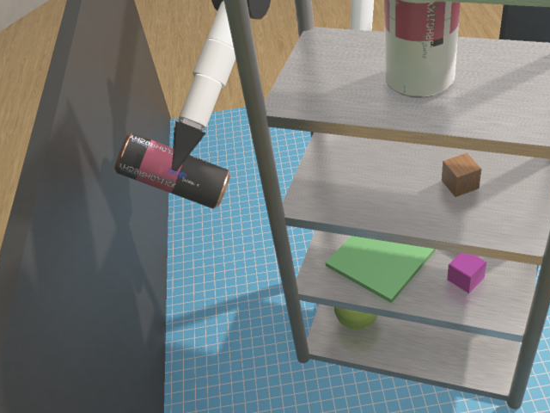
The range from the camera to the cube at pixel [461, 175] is 0.679 m.
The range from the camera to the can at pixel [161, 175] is 0.783 m.
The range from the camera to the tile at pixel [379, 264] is 0.816 m.
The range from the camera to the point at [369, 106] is 0.603 m.
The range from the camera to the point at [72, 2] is 0.831 m.
